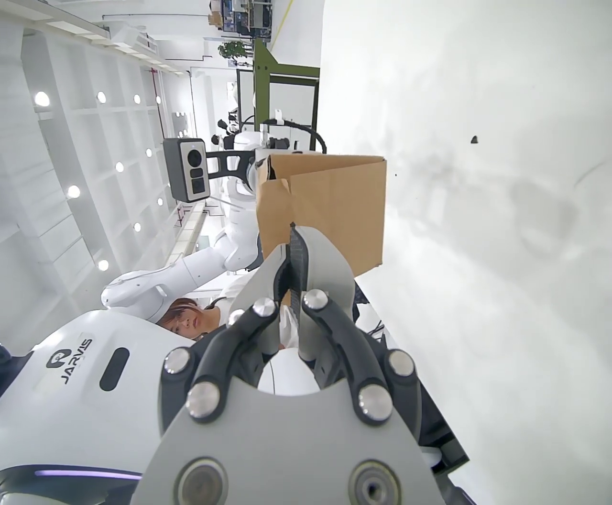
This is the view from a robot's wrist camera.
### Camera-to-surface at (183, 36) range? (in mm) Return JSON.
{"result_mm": 3452}

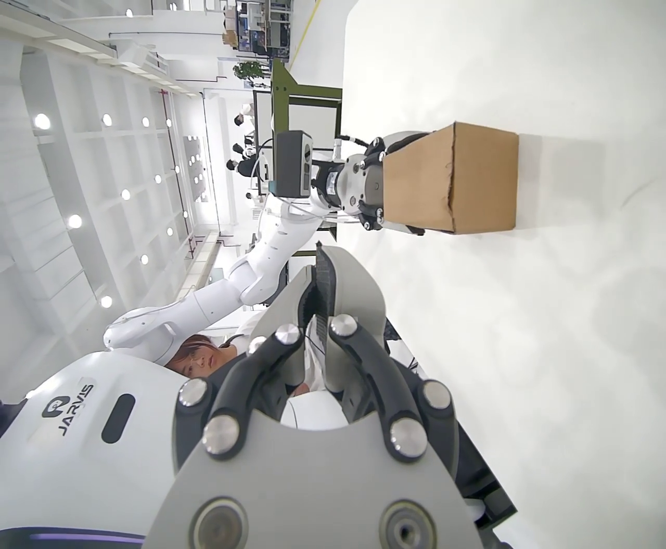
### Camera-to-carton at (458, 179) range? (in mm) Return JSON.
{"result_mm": 181}

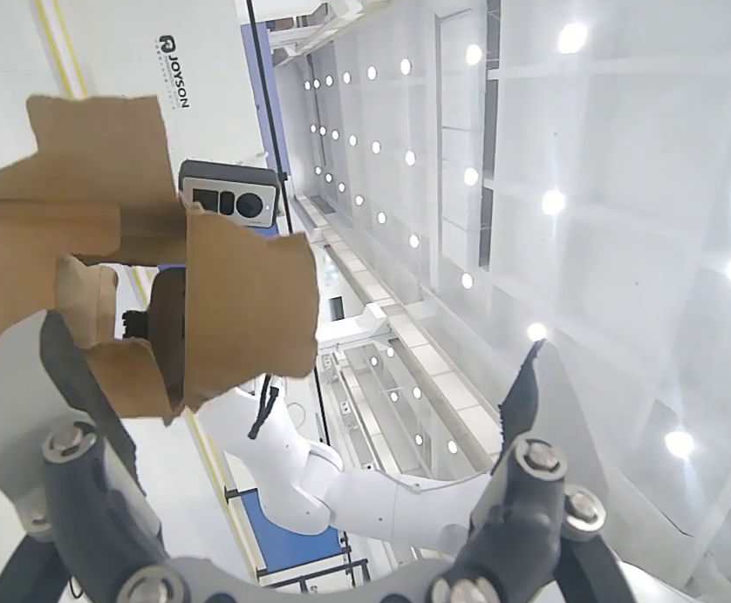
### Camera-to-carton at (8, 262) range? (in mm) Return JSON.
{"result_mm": 124}

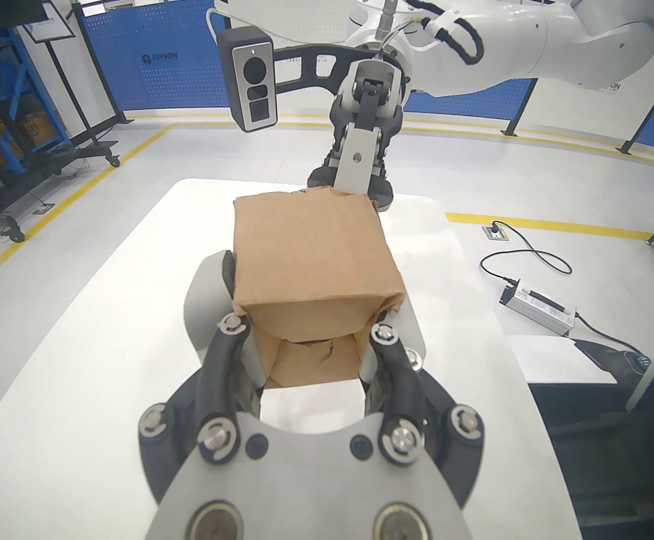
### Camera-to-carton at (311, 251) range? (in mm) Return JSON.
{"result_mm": 109}

